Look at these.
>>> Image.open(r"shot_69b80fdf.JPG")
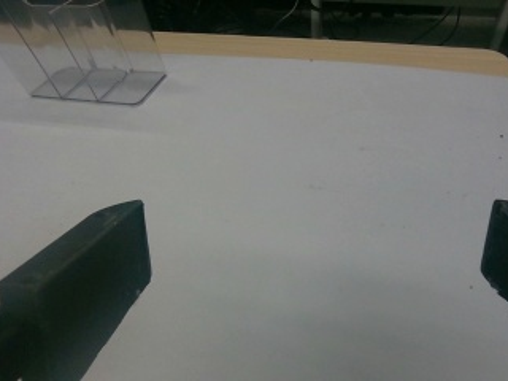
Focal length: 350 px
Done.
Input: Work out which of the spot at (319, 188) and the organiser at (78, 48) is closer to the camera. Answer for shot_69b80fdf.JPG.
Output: The spot at (319, 188)
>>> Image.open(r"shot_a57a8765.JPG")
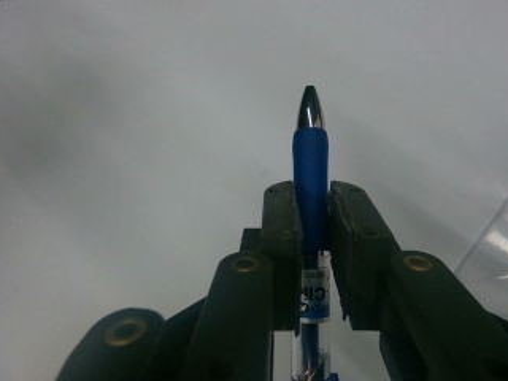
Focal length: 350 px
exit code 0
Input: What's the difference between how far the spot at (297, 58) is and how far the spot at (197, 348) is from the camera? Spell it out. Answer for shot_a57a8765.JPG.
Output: One hundred thirty-eight millimetres
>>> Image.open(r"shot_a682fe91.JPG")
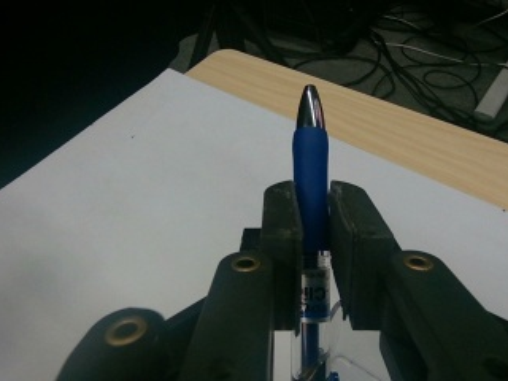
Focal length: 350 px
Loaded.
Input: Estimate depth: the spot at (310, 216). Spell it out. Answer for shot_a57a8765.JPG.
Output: Ninety-one millimetres
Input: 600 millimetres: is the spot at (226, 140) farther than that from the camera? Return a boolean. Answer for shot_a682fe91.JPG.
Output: False
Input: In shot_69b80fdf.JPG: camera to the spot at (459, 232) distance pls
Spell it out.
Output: One hundred eighty-nine millimetres
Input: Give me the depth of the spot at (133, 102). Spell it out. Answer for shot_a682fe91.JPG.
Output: Four hundred fifteen millimetres
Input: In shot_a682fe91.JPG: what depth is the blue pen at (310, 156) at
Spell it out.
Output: Ninety-one millimetres
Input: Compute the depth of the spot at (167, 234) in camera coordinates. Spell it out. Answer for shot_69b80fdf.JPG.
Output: Two hundred eighteen millimetres
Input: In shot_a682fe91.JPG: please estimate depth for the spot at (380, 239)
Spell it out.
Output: Sixty-seven millimetres
